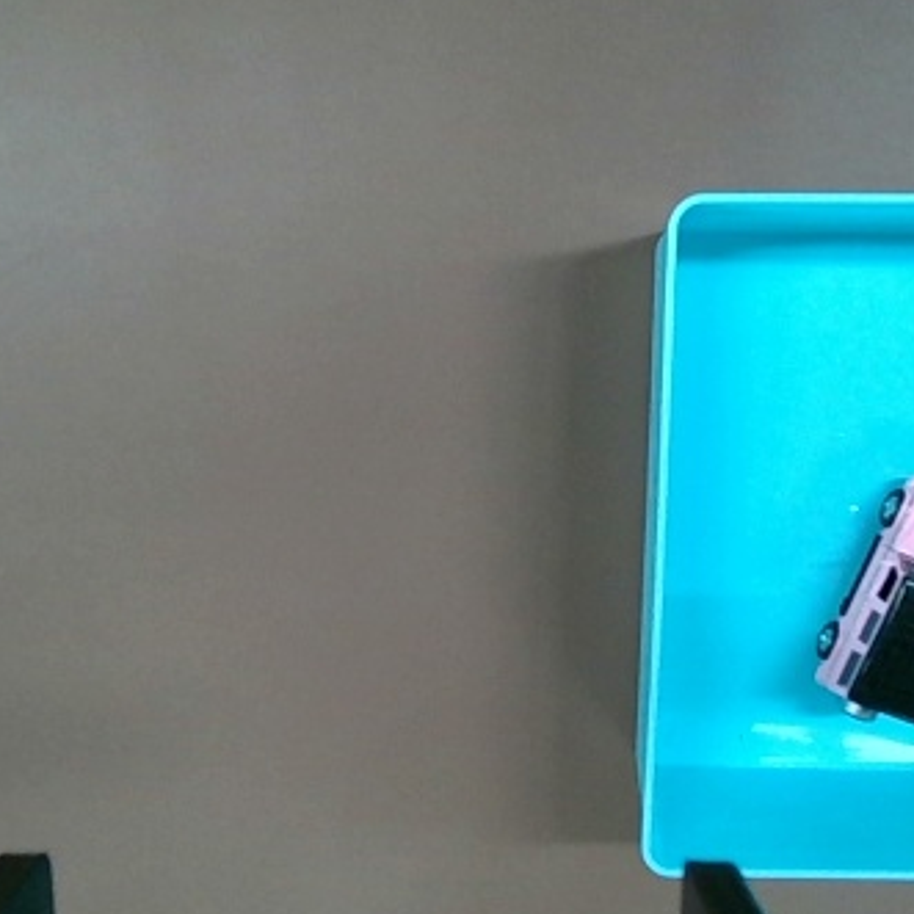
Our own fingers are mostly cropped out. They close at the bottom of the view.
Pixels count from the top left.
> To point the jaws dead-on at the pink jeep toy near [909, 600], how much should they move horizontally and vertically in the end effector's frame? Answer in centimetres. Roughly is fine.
right: 24 centimetres, down: 3 centimetres
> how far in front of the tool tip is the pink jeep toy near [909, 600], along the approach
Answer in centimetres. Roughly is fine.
36 centimetres
